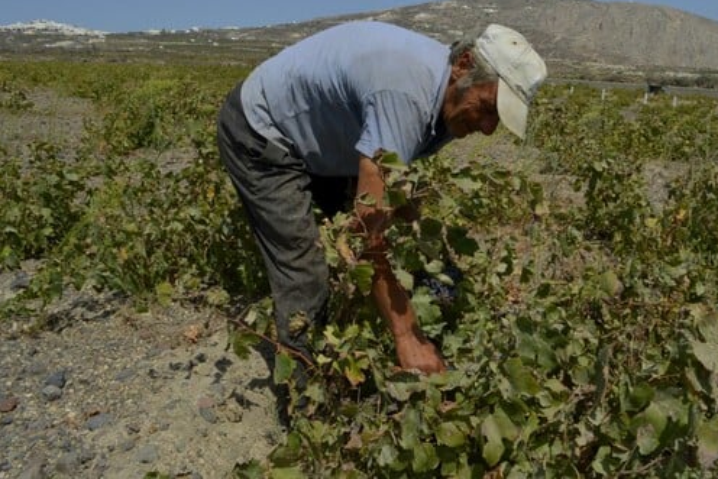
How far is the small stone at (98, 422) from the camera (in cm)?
258.4
